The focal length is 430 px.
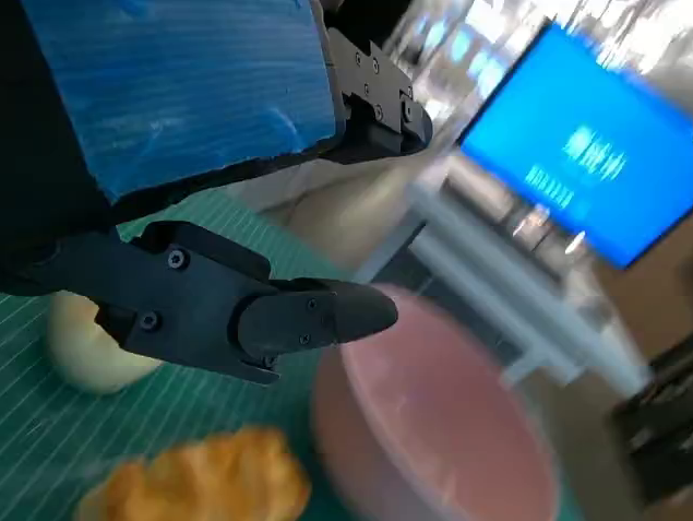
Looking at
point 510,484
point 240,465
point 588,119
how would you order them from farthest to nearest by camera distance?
1. point 588,119
2. point 510,484
3. point 240,465

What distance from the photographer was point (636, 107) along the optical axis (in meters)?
0.905

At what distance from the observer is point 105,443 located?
227 mm

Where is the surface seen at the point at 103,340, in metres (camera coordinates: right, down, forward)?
(-0.128, 0.042, 0.223)

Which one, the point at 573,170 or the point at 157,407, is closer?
the point at 157,407

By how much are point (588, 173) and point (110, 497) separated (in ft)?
3.470

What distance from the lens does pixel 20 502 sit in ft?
0.615

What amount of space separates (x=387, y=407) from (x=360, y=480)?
4.78 inches

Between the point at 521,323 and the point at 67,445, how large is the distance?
91.0 centimetres

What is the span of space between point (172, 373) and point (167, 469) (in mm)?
96

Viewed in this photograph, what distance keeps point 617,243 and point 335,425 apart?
1.024 meters

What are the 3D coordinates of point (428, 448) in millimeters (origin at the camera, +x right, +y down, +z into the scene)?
(67, 153, 346)

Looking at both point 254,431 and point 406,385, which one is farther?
point 406,385

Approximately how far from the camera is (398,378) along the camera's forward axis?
36.4 cm

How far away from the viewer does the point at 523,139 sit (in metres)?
0.944

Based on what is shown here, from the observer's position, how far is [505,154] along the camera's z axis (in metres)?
0.959

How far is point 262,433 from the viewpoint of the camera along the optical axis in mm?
250

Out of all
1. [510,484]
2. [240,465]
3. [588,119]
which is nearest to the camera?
[240,465]

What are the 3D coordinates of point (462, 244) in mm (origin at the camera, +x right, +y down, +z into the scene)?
(240, -34, 889)

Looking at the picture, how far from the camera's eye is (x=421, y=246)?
926 mm

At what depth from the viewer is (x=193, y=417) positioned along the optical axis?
0.272 m

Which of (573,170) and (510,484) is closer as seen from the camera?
(510,484)

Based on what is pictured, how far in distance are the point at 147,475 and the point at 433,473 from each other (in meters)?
0.220
